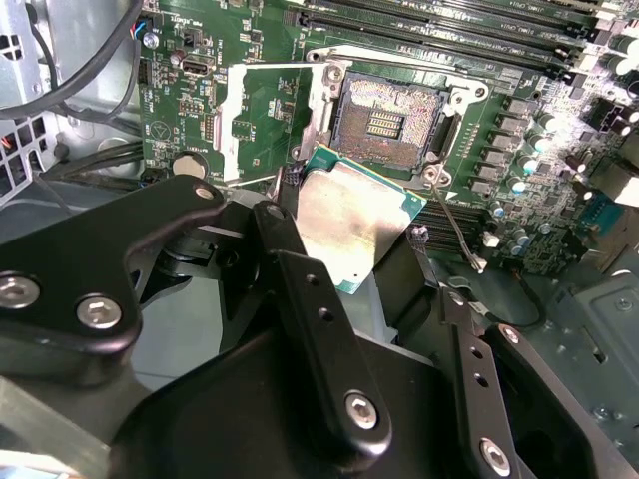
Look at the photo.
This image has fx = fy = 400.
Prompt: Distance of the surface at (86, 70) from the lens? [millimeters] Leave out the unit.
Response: 167

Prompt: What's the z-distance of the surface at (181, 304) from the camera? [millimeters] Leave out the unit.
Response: 211

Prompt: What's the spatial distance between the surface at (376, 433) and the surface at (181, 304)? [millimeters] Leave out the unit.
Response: 170

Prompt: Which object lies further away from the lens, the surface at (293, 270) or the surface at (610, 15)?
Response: surface at (610, 15)

